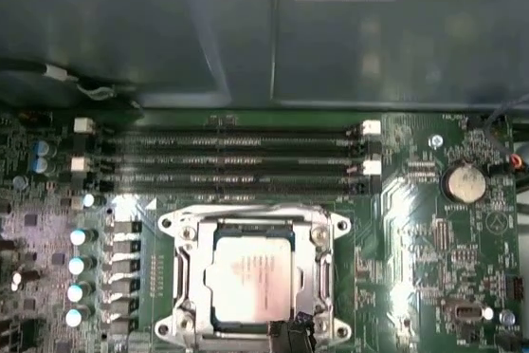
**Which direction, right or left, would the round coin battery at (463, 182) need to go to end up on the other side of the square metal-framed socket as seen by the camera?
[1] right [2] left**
2

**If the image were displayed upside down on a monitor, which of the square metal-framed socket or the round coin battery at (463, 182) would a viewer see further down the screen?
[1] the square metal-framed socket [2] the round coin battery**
2

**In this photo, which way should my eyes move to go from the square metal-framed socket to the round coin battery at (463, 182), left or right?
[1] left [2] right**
2

